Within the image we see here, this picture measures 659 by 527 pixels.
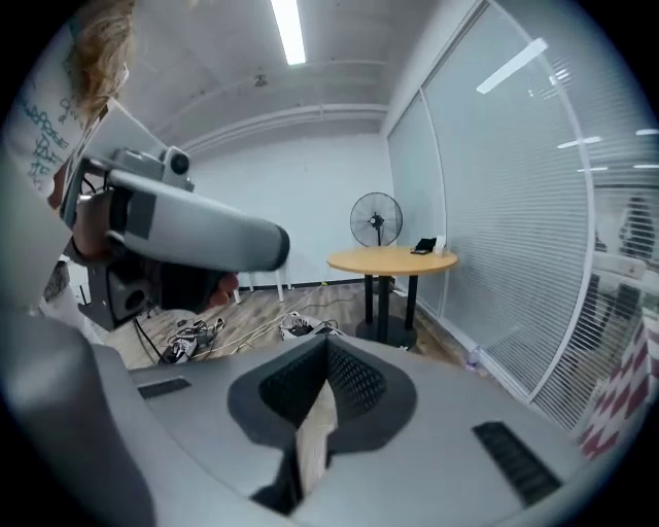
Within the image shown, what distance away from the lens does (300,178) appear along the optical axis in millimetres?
2326

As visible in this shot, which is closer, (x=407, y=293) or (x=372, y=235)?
(x=407, y=293)

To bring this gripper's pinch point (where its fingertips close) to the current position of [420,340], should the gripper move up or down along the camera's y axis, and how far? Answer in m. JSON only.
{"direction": "down", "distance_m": 0.627}

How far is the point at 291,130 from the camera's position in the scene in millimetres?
2172

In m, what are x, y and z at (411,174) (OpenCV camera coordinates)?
(0.960, -1.023, 1.589)

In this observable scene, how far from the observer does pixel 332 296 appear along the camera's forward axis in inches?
87.62

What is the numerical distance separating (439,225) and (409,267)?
86.0 cm

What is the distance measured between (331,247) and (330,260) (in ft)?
4.810

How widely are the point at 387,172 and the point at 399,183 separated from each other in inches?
17.35

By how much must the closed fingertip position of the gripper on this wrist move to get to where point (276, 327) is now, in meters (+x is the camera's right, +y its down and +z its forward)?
(-0.557, 0.652, 1.401)

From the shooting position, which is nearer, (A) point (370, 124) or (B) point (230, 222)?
(B) point (230, 222)

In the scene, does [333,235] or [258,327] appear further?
[333,235]

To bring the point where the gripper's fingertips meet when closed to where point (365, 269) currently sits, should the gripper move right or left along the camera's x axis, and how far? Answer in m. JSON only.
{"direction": "right", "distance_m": 0.186}

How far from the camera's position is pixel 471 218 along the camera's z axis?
87.5 centimetres

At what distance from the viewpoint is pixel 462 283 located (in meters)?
1.015

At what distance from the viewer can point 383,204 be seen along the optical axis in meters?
2.247

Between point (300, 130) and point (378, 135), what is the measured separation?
1333 mm

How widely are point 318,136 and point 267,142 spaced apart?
0.897m

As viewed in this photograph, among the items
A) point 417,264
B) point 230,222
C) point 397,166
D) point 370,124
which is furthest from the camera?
point 370,124

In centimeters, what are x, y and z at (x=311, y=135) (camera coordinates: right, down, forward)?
(-31.8, -210.7, 219.4)

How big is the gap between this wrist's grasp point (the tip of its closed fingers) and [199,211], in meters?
0.104

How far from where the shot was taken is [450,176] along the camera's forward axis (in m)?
0.994

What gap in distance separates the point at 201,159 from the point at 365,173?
316.1 cm

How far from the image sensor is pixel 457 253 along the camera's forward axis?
106.2 cm

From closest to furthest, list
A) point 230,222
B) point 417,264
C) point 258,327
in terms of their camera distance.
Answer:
1. point 230,222
2. point 417,264
3. point 258,327

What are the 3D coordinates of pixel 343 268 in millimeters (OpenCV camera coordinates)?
(74, 43, 886)

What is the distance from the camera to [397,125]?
5.143 ft
